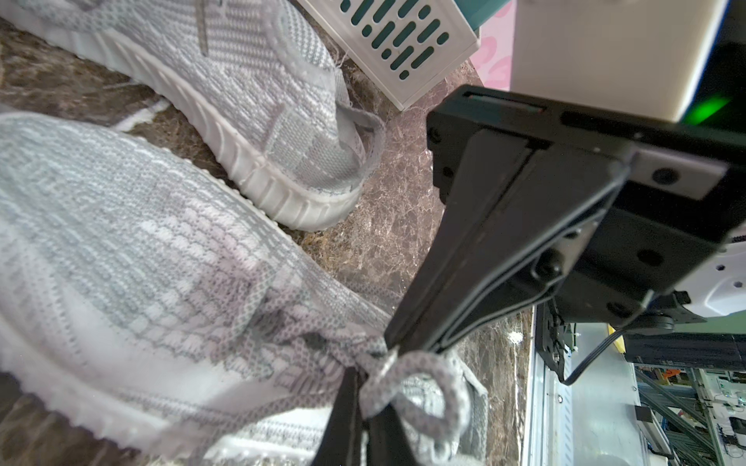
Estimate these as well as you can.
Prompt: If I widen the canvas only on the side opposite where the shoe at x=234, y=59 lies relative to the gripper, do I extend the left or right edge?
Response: right

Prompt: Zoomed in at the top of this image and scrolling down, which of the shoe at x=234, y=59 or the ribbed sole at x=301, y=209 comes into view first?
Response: the shoe

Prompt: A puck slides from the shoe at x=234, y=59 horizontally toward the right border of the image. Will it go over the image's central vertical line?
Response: yes

